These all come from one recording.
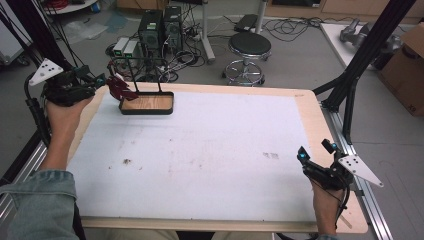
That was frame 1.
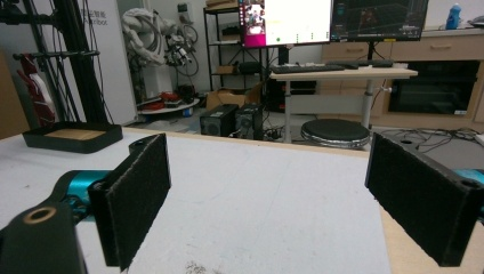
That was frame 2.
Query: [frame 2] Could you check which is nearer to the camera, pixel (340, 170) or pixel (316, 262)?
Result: pixel (316, 262)
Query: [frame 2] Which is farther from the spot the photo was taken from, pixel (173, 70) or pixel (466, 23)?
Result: pixel (173, 70)
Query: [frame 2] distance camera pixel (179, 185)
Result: 0.36 m
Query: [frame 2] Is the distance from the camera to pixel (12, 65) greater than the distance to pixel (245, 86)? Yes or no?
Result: no
